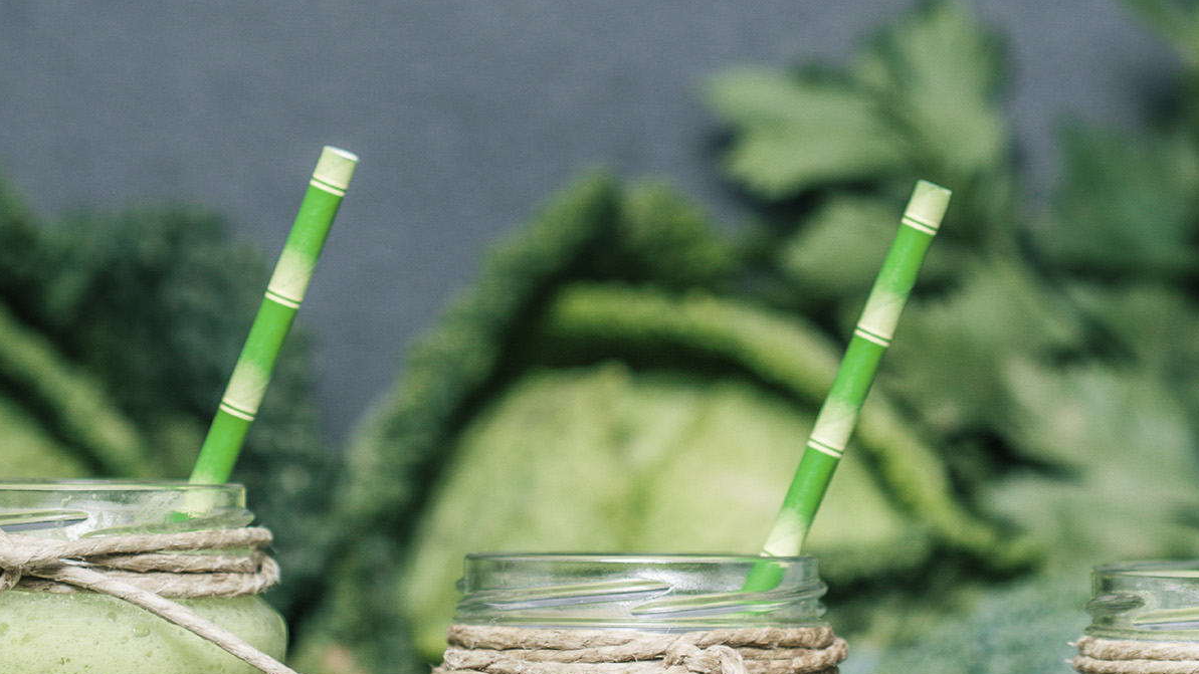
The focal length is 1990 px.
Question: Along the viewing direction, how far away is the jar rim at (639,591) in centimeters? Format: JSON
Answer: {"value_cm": 34.6}

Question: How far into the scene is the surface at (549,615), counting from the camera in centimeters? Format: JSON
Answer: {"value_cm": 35.0}

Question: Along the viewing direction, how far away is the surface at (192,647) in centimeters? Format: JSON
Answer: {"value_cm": 35.3}

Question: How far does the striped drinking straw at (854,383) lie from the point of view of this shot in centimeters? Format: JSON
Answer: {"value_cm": 35.8}

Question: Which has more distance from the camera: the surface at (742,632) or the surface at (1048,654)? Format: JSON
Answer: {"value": "surface at (1048,654)"}

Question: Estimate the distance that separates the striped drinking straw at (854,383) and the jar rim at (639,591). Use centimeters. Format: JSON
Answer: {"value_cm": 5.4}

